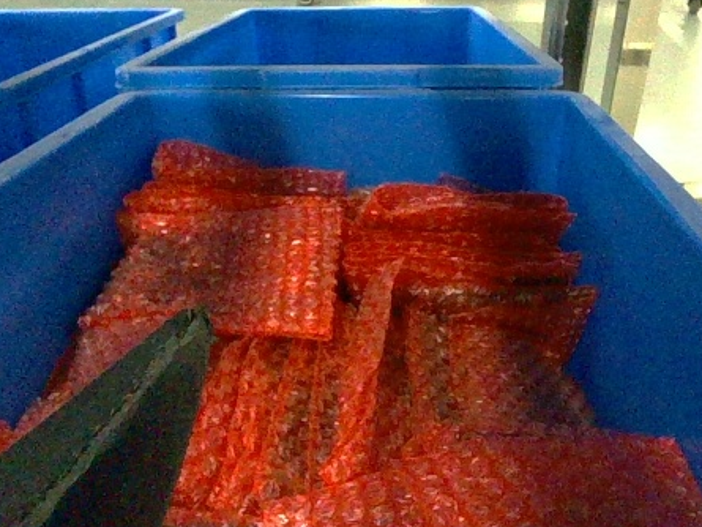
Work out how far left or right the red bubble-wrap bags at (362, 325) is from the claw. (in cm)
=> Left by 3.4 centimetres.
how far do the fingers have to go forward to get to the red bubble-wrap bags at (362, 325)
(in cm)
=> ~17.0 centimetres.
